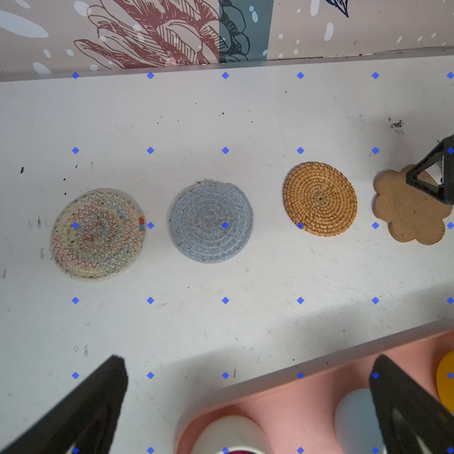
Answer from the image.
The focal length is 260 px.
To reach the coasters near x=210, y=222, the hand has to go left.
